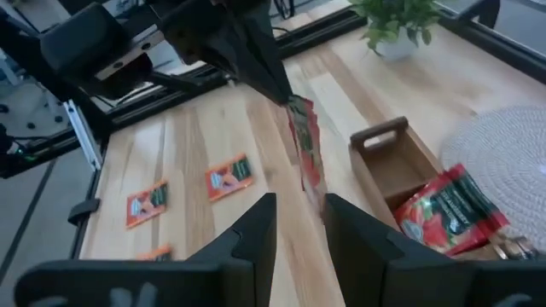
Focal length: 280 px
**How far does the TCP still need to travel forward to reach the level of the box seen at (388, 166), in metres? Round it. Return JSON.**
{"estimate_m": 0.24}

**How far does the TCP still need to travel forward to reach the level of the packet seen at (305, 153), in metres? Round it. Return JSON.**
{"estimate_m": 0.06}

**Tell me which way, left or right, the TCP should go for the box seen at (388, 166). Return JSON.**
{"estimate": "right"}

